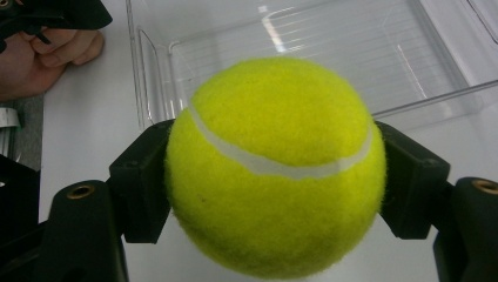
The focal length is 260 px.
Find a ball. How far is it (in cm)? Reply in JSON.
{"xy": [275, 166], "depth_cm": 6.1}
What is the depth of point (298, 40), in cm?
25.2
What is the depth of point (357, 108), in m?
0.072
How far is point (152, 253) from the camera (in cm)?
20.8
